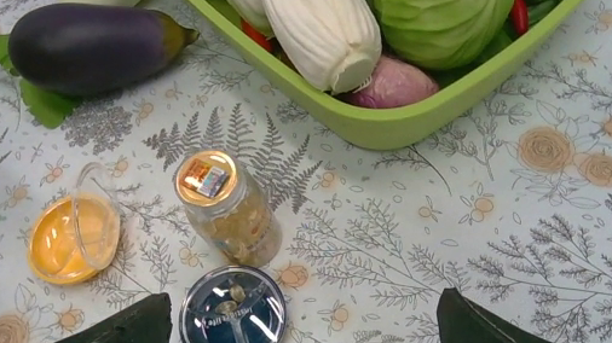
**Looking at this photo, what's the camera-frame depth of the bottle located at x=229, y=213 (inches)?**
10.9

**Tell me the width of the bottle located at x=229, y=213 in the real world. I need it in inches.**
1.8

